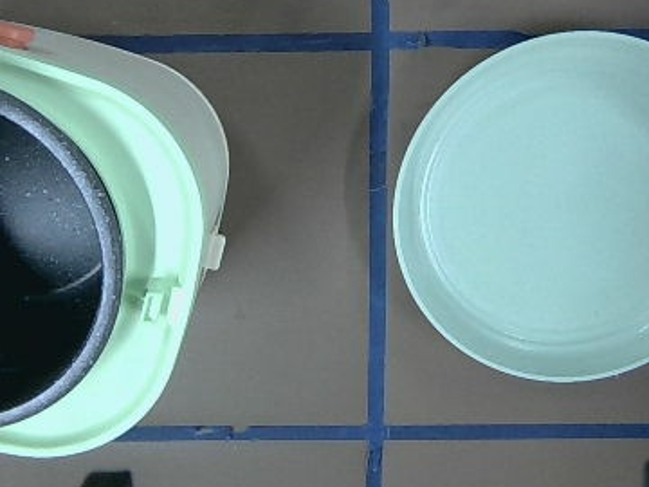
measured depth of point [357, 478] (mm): 544
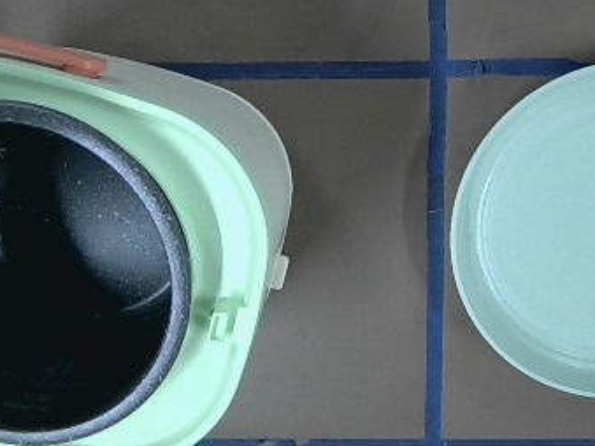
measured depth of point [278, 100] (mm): 479
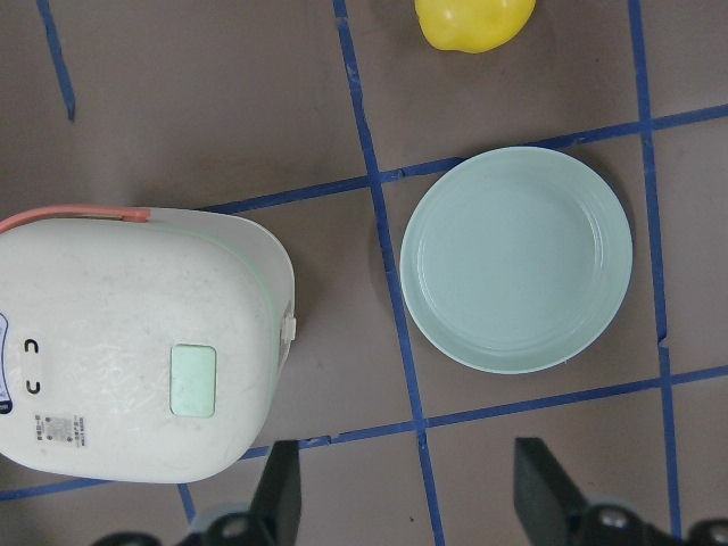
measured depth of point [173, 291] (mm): 302
